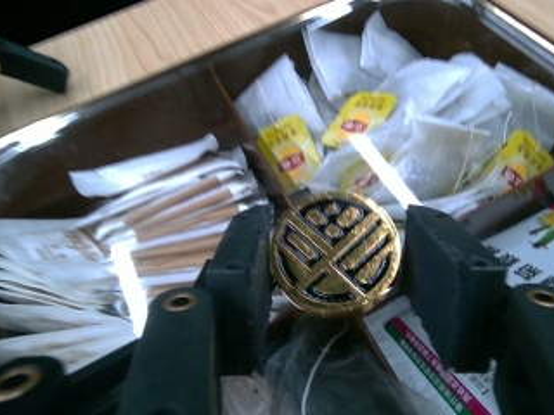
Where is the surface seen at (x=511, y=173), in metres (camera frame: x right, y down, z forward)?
(0.100, -0.014, 0.152)

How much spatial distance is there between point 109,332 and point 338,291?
83mm

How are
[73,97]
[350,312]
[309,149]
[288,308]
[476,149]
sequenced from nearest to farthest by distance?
[350,312] → [288,308] → [476,149] → [309,149] → [73,97]

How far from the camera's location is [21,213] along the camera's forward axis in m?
0.185

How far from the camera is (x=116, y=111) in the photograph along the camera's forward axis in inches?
7.09

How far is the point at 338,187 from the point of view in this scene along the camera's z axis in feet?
0.479

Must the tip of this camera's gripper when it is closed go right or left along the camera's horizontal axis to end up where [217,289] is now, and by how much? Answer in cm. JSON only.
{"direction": "left", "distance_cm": 2.8}

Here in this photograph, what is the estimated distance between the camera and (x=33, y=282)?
5.66 inches

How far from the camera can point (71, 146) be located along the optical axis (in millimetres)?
183

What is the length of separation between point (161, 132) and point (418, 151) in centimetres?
12.6

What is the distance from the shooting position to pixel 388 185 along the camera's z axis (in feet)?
0.471

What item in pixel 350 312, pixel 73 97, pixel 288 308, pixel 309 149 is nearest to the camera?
pixel 350 312

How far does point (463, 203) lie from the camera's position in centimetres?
12.6

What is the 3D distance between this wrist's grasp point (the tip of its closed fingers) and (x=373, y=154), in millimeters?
47

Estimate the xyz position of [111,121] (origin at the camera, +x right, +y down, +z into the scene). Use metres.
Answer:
(-0.077, -0.040, 0.182)

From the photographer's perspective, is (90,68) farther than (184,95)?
Yes

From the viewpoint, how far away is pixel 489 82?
15.1 centimetres

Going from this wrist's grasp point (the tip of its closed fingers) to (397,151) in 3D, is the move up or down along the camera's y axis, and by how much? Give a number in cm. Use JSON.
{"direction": "up", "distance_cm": 2.9}

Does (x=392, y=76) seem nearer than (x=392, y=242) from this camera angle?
No

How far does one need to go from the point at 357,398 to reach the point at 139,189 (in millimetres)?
130

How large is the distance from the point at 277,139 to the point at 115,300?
95mm

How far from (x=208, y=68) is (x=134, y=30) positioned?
17.7cm

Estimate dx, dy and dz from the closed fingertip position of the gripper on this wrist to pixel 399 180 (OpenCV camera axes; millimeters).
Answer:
(30, -17, 33)

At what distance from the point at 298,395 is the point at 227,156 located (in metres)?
0.111

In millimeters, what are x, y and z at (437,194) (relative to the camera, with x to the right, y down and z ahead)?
(63, -5, 144)

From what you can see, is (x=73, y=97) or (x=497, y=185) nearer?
(x=497, y=185)

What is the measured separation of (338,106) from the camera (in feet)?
0.581
